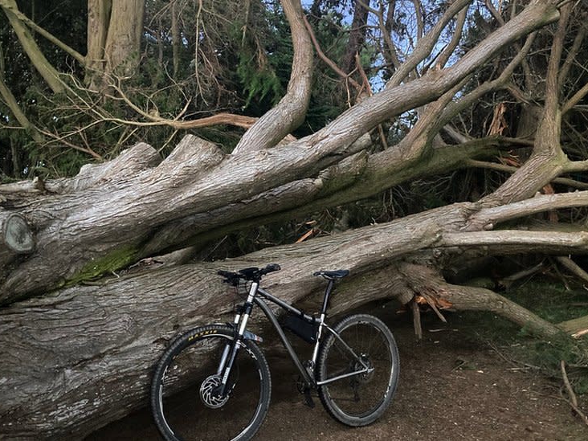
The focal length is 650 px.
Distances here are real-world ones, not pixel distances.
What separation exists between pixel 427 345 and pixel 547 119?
9.41 feet

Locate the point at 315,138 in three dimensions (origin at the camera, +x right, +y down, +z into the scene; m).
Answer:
(0.16, -0.63, 4.97)

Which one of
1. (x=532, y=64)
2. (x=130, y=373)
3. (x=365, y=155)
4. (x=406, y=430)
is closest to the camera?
(x=130, y=373)

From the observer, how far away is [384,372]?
468 cm

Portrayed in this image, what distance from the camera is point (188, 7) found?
30.8 feet

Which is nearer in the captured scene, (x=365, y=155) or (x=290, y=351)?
(x=290, y=351)

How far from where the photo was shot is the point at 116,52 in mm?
8563

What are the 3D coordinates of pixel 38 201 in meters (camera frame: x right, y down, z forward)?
(-1.48, -0.11, 3.75)

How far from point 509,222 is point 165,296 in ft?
13.1

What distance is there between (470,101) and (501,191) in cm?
143

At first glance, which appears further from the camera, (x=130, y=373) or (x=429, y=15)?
(x=429, y=15)

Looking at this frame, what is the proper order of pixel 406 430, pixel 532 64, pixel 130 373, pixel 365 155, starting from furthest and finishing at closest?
pixel 532 64 → pixel 365 155 → pixel 406 430 → pixel 130 373

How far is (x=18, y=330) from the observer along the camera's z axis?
3.30 meters

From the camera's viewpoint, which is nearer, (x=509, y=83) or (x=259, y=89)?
(x=509, y=83)

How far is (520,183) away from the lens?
6491 millimetres

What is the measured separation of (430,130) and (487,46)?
3.35 feet

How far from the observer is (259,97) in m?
10.9

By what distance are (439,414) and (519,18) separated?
4043mm

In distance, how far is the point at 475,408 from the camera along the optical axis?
15.8ft

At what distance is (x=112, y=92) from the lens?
800 cm

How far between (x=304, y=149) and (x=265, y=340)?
1.43 metres

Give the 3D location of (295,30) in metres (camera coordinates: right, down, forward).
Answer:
(0.01, -1.98, 6.73)

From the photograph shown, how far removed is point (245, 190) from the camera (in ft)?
14.4
